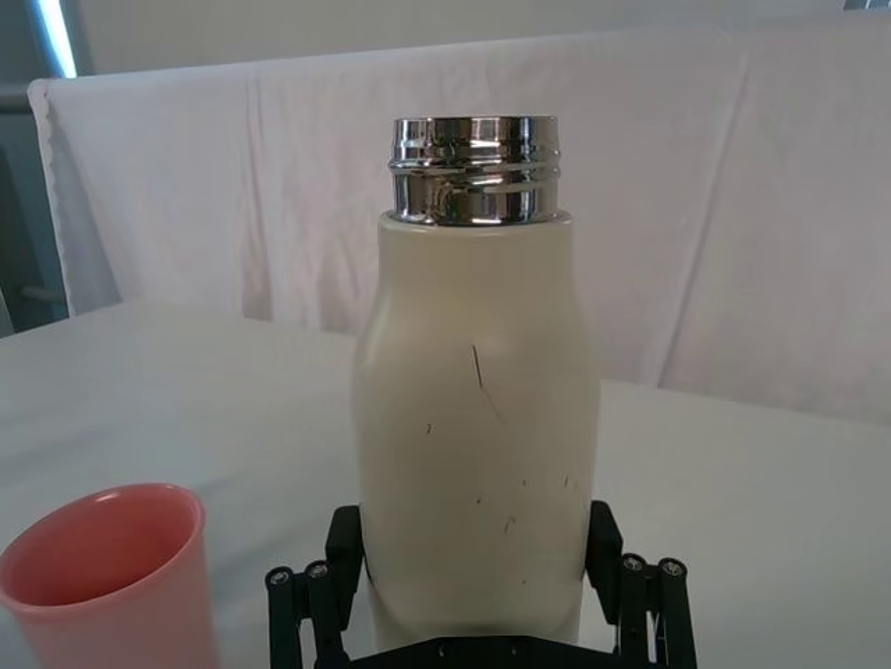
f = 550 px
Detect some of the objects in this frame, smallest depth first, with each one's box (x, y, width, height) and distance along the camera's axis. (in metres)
- pink plastic cup: [0, 484, 219, 185]; 0.231 m
- white cloth: [31, 15, 860, 407]; 0.473 m

